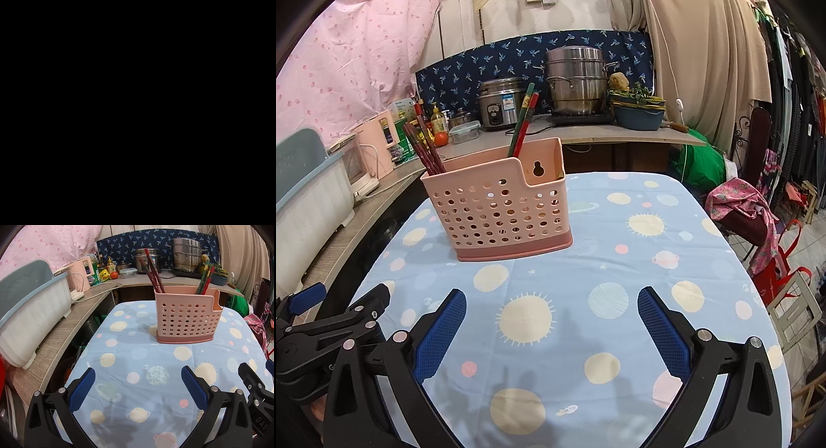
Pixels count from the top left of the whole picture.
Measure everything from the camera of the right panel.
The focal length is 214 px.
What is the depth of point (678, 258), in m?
0.27
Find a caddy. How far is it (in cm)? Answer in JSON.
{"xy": [499, 203], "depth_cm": 25.7}
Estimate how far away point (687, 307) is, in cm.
20.5
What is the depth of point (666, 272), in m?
0.25
